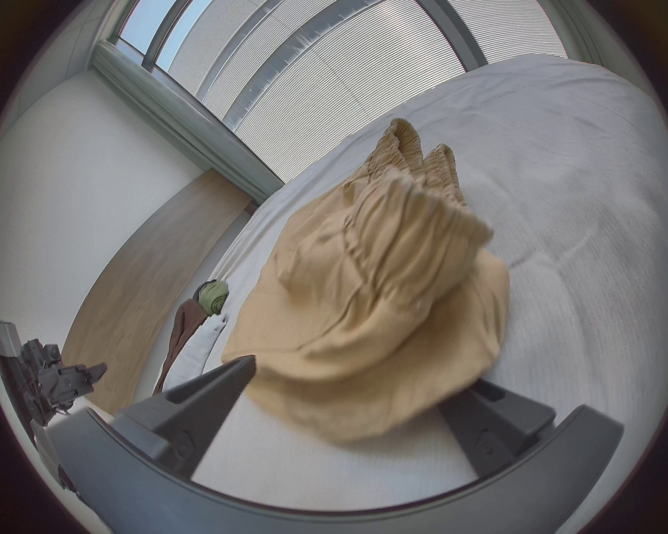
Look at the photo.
Q1. How far are the point at (x=225, y=368) and the point at (x=193, y=205) from each other in mm? Roughly is fine.
A1. 1207

Q2. Range to the point at (x=337, y=122) in mm? Roughly is fine.
A2. 844

Q3. depth of the point at (x=213, y=202)
Answer in mm. Roughly is fine.
A3. 987

Q4. Estimate the camera's range to the point at (x=323, y=112). Answer in mm. Roughly is fine.
A4. 811

Q5. I'd like the distance from the camera to the point at (x=189, y=139). Answer in mm. Roughly is fine.
A5. 830

